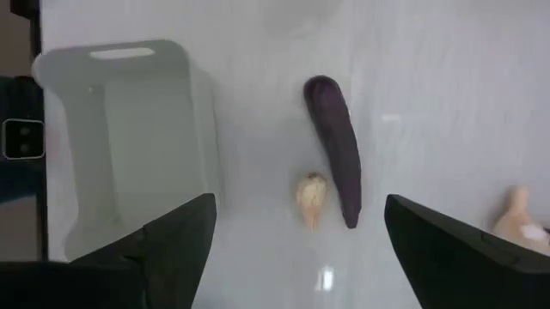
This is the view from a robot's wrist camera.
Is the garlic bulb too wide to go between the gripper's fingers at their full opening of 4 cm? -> no
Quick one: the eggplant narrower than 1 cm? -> no
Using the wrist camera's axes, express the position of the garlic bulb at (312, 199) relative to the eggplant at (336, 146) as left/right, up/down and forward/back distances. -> left 2.3 cm; down 5.4 cm; forward 0.5 cm
